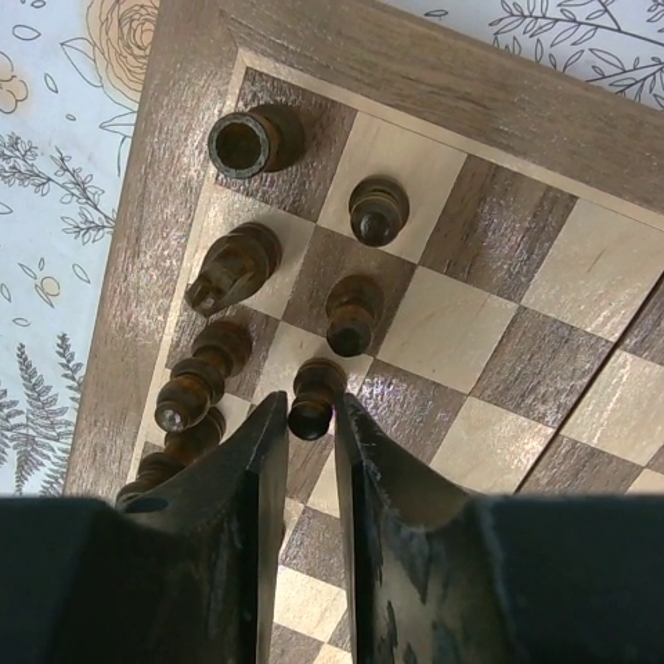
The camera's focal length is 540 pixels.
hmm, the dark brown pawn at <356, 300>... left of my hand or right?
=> right
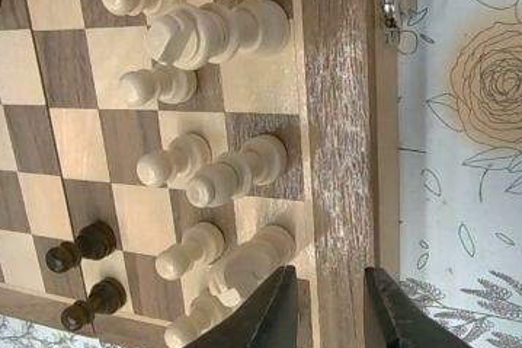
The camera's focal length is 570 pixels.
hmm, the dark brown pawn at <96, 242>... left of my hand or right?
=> left
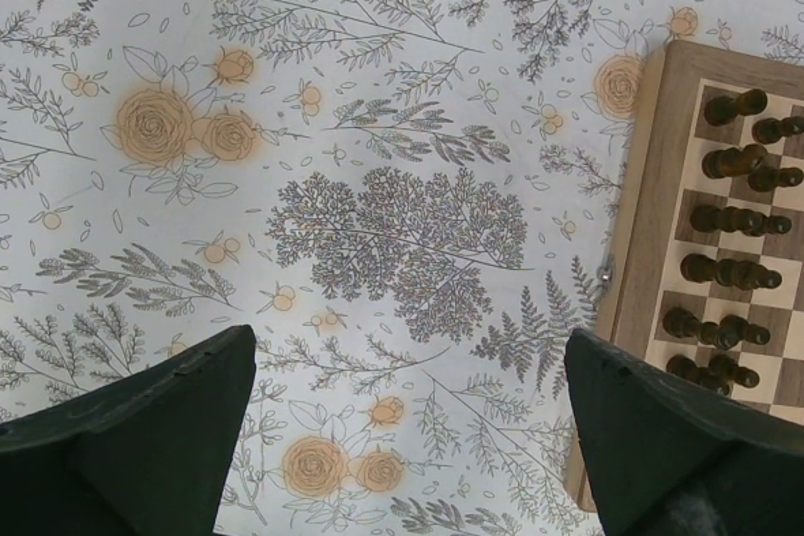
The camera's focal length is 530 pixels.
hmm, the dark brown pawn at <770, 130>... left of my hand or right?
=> right
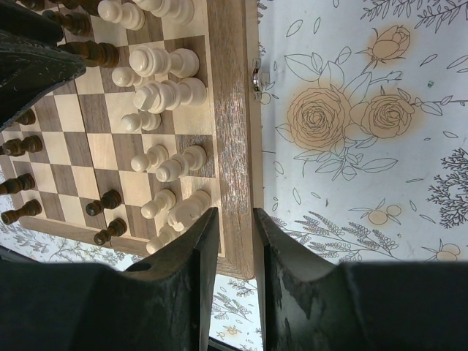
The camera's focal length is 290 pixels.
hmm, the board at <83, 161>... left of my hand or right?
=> left
